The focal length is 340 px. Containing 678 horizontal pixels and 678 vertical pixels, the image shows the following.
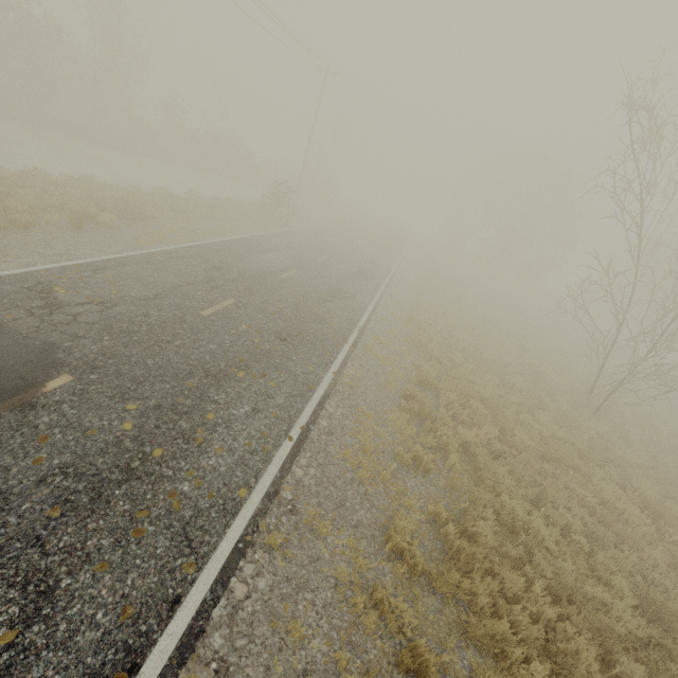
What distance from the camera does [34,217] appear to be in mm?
9773

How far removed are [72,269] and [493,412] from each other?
12.6 m

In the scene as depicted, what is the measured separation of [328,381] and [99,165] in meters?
21.5

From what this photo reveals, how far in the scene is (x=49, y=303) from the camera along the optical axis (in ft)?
22.9

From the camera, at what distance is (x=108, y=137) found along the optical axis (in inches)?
1022

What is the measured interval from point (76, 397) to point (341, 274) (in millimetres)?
13178

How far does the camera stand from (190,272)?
10688mm

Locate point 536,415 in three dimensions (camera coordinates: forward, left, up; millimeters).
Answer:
(11281, -6575, -2556)

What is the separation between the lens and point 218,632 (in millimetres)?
3711

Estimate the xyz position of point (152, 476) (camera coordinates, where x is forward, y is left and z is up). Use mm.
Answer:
(4703, 2594, -1903)

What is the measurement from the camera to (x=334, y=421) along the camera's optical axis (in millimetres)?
7535

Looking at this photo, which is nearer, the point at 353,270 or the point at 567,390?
the point at 567,390

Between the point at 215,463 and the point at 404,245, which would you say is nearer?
the point at 215,463

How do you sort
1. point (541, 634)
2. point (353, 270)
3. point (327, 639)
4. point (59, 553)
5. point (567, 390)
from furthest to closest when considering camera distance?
point (353, 270)
point (567, 390)
point (541, 634)
point (327, 639)
point (59, 553)

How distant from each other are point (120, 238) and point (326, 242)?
1322 centimetres

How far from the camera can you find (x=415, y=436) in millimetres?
8055

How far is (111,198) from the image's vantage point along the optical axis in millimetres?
14164

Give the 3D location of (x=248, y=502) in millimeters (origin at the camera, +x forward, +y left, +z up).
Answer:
(4980, 1331, -2405)

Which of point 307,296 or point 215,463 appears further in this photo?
point 307,296

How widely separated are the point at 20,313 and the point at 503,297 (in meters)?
33.5

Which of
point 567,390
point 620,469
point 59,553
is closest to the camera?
point 59,553

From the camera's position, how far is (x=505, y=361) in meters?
15.6

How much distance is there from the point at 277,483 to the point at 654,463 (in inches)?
554
